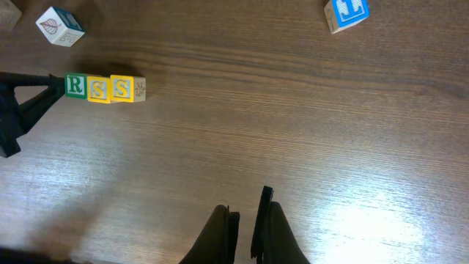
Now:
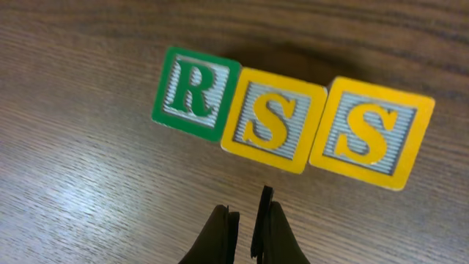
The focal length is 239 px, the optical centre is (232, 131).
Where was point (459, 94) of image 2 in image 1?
[162, 70]
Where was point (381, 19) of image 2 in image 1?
[135, 49]
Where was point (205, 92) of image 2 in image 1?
[79, 85]
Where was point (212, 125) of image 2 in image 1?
[83, 94]
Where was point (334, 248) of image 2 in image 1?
[142, 128]
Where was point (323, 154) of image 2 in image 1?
[113, 96]
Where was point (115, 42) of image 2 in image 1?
[49, 69]
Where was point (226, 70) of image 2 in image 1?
[83, 77]
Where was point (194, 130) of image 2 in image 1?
[79, 97]
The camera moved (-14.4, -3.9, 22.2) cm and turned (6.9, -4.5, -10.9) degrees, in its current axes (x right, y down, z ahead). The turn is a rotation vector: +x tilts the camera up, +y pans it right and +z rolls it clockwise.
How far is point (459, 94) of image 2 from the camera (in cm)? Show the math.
Same point in image 1: (162, 70)
Lens distortion: small
Without the rotation = (162, 70) rotated by (-6.9, 4.5, 10.9) degrees = (193, 91)
Shift in x = 193 - 459 = -266 px
Pixels from centre = 193 - 232 = -39 px
Depth = (focal length * move right - pixels from centre * move ahead) / shift = (239 * (-14.4) - (-39) * 22.2) / (-266) = (-3441.6 - (-865.8)) / (-266) = -2575.8 / (-266) = 9.7 cm
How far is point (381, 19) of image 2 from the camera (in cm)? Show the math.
Same point in image 1: (135, 49)
Lens distortion: small
Without the rotation = (135, 49) rotated by (-6.9, 4.5, 10.9) degrees = (173, 68)
Shift in x = 173 - 381 = -208 px
Pixels from centre = 173 - 232 = -59 px
Depth = (focal length * move right - pixels from centre * move ahead) / shift = (239 * (-14.4) - (-59) * 22.2) / (-208) = (-3441.6 - (-1309.8)) / (-208) = -2131.8 / (-208) = 10.2 cm
